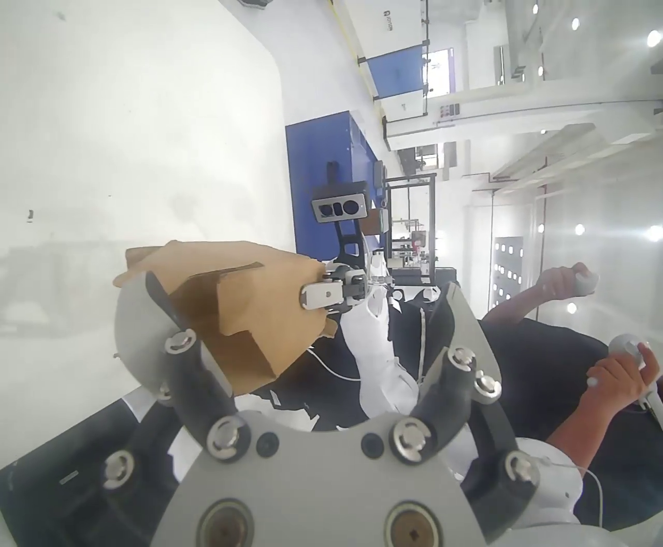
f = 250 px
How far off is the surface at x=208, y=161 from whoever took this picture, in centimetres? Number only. 40.3
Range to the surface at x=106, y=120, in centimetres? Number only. 25.9
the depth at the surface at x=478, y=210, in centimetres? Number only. 691.4
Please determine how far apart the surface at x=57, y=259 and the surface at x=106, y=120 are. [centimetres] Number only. 16.3
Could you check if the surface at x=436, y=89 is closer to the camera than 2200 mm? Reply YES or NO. NO
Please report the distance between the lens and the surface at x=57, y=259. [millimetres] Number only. 223
